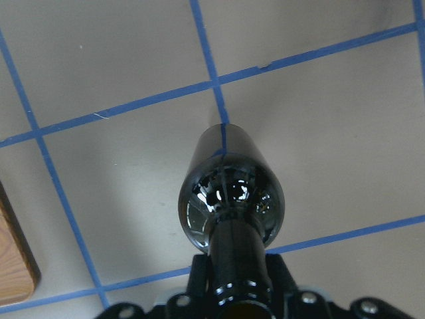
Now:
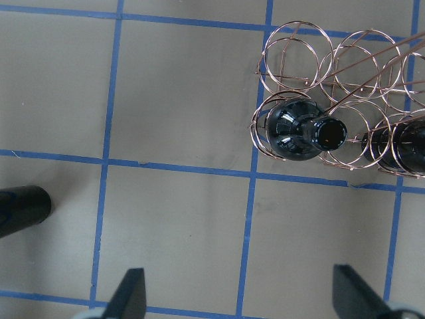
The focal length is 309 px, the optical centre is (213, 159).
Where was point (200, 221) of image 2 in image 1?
[363, 113]
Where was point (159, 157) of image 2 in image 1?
[283, 49]
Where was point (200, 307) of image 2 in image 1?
[389, 216]
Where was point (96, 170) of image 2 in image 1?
[208, 98]
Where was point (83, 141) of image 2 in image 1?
[177, 67]
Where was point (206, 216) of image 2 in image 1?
[369, 105]
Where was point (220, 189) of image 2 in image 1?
[379, 61]
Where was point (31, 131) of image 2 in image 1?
[108, 80]
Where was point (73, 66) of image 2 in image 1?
out of view
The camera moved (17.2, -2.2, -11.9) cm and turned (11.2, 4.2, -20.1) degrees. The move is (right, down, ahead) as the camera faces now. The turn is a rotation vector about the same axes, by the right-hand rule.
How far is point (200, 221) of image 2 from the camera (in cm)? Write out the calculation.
Same point in image 1: (363, 113)
Lens distortion: small
Without the rotation = (363, 113) rotated by (-11.2, -4.2, 20.1) degrees = (333, 222)
Parallax in x = 333 − 200 = 133 px
Pixels from centre = 333 − 213 = 120 px
Depth = (focal length × move right − pixels from centre × move ahead) / parallax = (309 × 17.2 − 120 × (-11.9)) / 133 = (5314.8 − (-1428)) / 133 = 6742.8 / 133 = 50.7 cm
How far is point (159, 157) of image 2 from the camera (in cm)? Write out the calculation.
Same point in image 1: (283, 49)
Lens distortion: small
Without the rotation = (283, 49) rotated by (-11.2, -4.2, 20.1) degrees = (279, 138)
Parallax in x = 279 − 159 = 120 px
Pixels from centre = 279 − 213 = 66 px
Depth = (focal length × move right − pixels from centre × move ahead) / parallax = (309 × 17.2 − 66 × (-11.9)) / 120 = (5314.8 − (-785.4)) / 120 = 6100.2 / 120 = 50.8 cm
